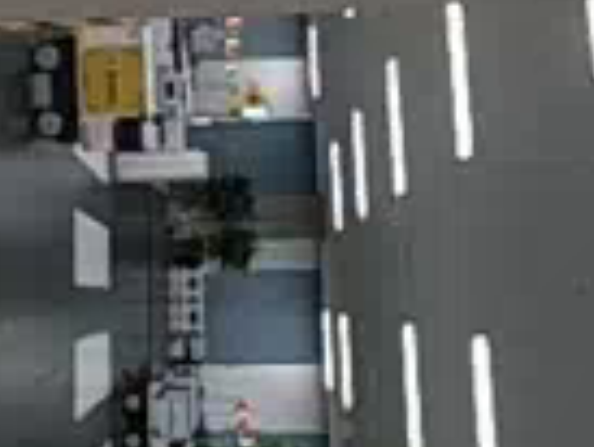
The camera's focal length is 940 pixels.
Input: The surface at (349, 266) is further than the surface at (119, 101) by how much?
A. 5.20 m B. 10.00 m
Output: A.
Input: What's the distance between the surface at (119, 101) and the surface at (262, 145)?
A. 25.43 m B. 6.36 m C. 3.18 m D. 12.72 m
Output: B.
Input: Tell me the distance from the viewpoint to the surface at (97, 49).
A. 10.87 m B. 15.91 m C. 5.08 m D. 7.43 m
Output: C.
Input: what depth is the surface at (75, 414) at
A. 6.51 m B. 10.18 m
Output: A.
Input: the depth at the surface at (262, 145)?
A. 11.38 m B. 17.92 m C. 28.22 m
Output: A.
Input: Report the point-to-point distance between the surface at (318, 2) and the surface at (349, 266).
A. 7.49 m B. 58.11 m C. 14.83 m D. 29.35 m
Output: A.
